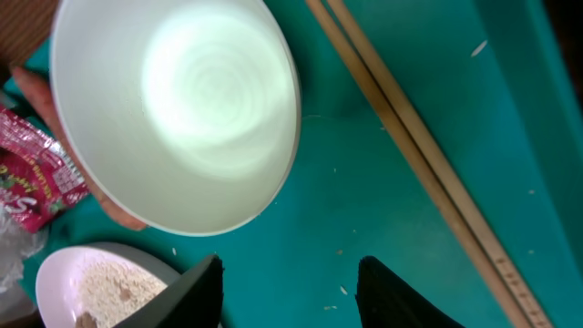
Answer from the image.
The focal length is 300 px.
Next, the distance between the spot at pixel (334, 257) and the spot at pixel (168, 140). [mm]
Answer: 119
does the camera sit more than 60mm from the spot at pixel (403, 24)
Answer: Yep
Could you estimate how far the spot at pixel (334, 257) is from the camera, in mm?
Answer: 180
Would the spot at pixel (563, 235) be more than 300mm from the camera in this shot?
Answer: Nope
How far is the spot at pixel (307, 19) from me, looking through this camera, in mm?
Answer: 144
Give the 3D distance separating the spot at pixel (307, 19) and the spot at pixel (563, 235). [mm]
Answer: 161
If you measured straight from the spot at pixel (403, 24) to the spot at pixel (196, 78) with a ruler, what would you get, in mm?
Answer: 106
